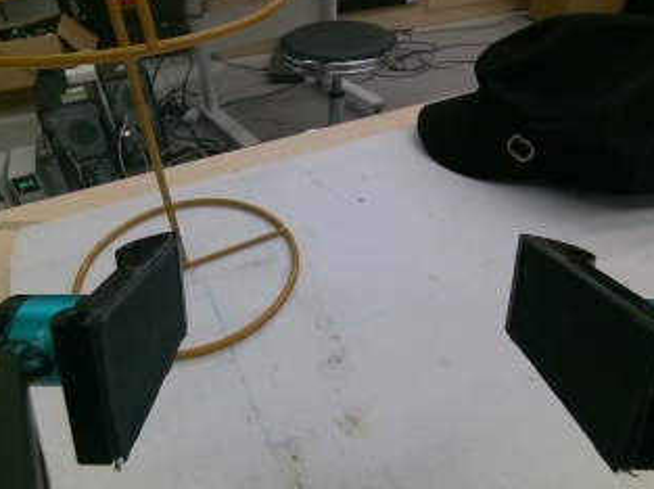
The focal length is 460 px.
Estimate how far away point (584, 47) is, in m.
0.37
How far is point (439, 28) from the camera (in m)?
2.75
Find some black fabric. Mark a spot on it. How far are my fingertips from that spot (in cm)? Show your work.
Where the fingertips would meet: at (341, 268), depth ~ 11.4 cm
Black fabric: at (606, 99), depth ~ 33.7 cm
Forward = object depth - fingertip depth = 33.7 - 11.4 = 22.3 cm
Right of the fingertips ~ 21.8 cm
Down from the fingertips ~ -11.2 cm
Total distance = sqrt(forward**2 + right**2 + down**2) = sqrt(22.3**2 + 21.8**2 + (-11.2)**2) = 33.1 cm
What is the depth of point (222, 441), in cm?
23.3
